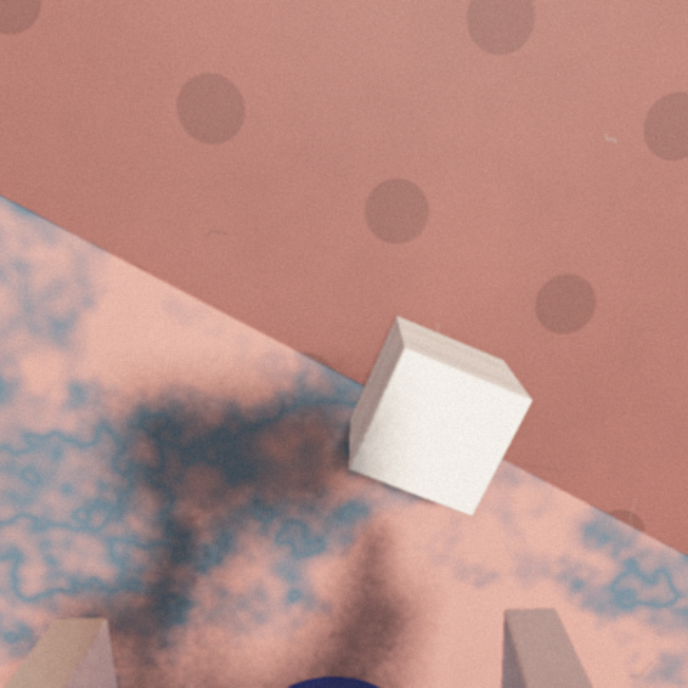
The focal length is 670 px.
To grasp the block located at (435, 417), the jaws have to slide right.
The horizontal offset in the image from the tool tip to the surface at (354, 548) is 0.003 m to the right.
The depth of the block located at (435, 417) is 0.159 m.
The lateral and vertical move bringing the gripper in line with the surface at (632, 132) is 0.078 m to the right and 0.071 m up.
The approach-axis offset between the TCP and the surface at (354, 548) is 0.106 m.
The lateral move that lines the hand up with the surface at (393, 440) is 0.013 m to the right.
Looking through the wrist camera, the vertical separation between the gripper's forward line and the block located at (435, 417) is 0.005 m up.
